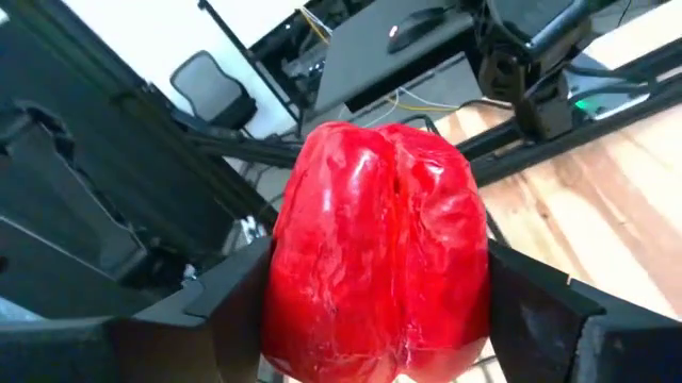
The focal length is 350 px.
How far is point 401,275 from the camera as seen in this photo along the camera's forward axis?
8.6 centimetres

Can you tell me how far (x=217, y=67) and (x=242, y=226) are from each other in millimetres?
2952

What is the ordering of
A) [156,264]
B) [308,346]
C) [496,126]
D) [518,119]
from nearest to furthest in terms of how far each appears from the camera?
[308,346], [518,119], [496,126], [156,264]

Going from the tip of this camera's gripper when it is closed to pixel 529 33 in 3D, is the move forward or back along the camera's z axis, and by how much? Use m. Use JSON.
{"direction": "forward", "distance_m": 0.179}

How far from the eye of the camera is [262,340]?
0.090 m

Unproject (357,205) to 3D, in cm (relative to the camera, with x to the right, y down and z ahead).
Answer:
(0.2, 0.3, 8.3)

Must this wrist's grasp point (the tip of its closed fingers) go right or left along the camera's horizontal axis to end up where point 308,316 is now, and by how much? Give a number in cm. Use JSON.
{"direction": "left", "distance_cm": 2.0}

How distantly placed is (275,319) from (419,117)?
502 mm

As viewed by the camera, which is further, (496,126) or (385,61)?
(385,61)

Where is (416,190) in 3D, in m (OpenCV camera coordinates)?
(0.017, 0.000, 0.088)

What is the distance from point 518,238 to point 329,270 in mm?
307

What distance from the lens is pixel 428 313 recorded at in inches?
3.32

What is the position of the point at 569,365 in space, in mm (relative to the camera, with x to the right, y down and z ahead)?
(43, 34, 67)

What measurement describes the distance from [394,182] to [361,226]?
1.5 cm

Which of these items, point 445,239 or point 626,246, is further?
point 626,246

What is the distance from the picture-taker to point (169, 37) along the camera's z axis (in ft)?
9.461

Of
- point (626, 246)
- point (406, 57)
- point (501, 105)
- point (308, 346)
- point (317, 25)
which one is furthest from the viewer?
point (317, 25)

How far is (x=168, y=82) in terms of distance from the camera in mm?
3068

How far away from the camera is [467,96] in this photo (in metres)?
0.565

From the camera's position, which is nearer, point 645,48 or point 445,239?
point 445,239

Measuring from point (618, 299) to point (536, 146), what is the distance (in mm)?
354

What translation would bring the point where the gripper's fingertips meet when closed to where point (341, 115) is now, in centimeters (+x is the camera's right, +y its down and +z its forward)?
(-2.4, -18.5, 63.5)

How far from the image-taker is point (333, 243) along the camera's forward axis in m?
0.082

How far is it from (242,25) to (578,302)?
3.288m

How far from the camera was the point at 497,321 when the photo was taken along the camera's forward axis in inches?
3.67

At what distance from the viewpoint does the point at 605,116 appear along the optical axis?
346 millimetres

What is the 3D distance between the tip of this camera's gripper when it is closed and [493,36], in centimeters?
27.8
